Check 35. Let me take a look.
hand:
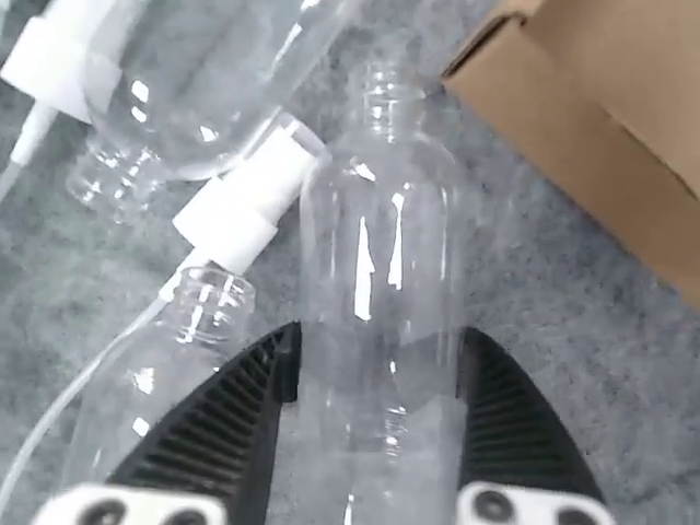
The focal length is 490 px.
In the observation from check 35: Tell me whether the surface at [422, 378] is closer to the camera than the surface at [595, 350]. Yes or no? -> yes
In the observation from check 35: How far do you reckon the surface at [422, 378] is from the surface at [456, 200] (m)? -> 0.053
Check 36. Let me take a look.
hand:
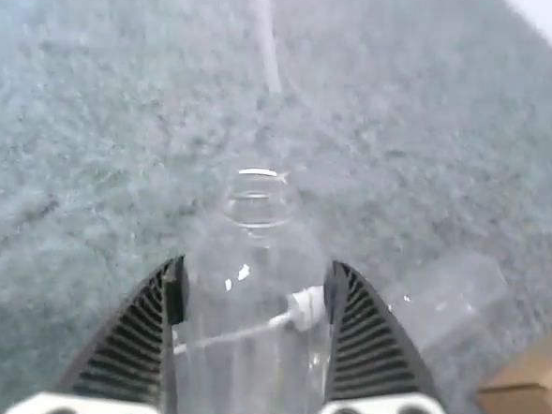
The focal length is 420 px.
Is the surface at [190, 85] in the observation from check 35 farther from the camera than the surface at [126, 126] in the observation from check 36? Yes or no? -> no
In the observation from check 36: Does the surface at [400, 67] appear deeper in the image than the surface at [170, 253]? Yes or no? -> yes
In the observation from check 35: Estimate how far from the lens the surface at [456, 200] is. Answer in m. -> 0.144
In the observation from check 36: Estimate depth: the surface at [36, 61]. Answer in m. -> 0.273
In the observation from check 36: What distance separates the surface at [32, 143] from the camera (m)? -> 0.247
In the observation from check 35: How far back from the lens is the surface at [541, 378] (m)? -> 0.153
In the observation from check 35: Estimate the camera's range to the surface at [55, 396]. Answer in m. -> 0.144
